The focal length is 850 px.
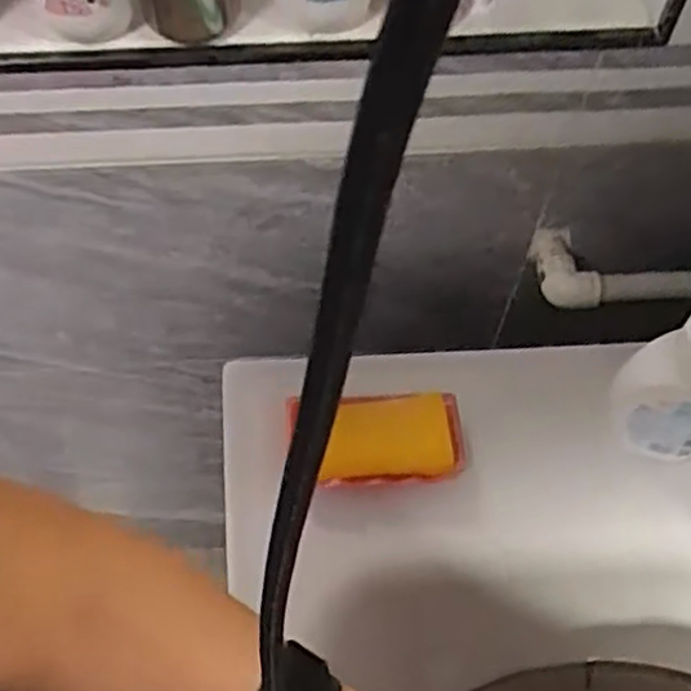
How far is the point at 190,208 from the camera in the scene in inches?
30.42

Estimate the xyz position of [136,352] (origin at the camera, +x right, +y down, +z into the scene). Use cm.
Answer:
(-24.2, 1.0, 97.1)

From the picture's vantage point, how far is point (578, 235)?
33.19 inches

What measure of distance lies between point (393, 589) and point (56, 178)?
17.42 inches

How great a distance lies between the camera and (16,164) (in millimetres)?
712

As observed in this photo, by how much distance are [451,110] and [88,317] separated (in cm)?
45.0

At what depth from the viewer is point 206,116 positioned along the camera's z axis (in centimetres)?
68.9

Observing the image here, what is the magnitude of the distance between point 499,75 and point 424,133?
0.07 m

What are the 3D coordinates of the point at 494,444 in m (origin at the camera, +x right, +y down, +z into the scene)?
(0.113, 0.077, 0.647)

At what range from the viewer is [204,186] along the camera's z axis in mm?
749

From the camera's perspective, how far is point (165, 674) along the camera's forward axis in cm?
33.7

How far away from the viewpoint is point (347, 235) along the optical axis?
0.298 ft

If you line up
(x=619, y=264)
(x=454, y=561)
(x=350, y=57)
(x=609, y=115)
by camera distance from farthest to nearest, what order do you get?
(x=619, y=264) > (x=609, y=115) > (x=350, y=57) > (x=454, y=561)

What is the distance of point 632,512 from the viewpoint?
0.62 m

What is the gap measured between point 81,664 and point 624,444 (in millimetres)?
448

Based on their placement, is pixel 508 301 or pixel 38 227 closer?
pixel 38 227

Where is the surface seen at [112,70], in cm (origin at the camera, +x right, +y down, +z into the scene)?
(-17.3, -20.1, 64.3)

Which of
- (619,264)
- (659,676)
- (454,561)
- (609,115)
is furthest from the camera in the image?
(619,264)

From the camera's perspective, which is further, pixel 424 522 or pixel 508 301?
pixel 508 301

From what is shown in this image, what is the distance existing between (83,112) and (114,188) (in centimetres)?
8.6

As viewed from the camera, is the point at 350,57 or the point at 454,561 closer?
the point at 454,561

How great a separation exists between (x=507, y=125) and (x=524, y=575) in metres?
0.37

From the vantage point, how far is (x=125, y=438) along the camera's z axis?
3.719 feet
